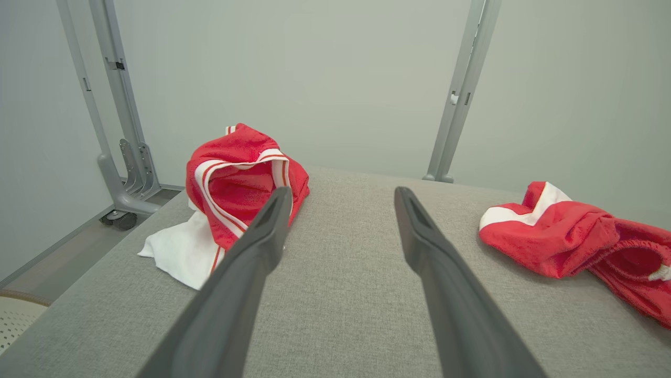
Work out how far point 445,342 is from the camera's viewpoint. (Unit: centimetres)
About 6 centimeters.

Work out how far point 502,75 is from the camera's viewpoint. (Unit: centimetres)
About 68 centimeters.

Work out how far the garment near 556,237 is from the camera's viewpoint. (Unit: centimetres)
About 27 centimeters.

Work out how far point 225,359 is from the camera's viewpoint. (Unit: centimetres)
About 6 centimeters.

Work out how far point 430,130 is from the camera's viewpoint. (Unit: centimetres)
About 76 centimeters.

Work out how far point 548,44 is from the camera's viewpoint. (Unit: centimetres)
About 64 centimeters.

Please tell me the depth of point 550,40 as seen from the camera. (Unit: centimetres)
About 63 centimeters.

